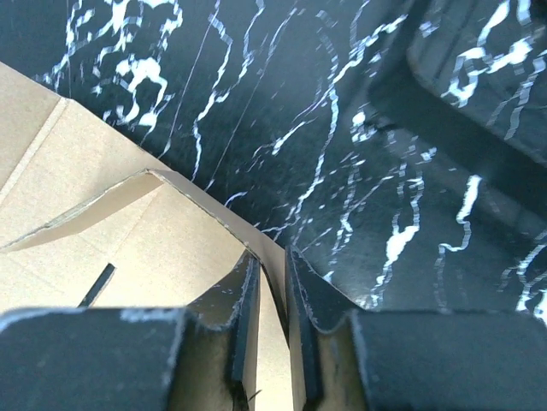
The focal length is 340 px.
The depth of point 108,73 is 20 centimetres.
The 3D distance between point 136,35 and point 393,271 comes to 22 centimetres.
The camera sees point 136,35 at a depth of 20 centimetres.
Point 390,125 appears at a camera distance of 22 centimetres.
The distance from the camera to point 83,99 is 19 centimetres.
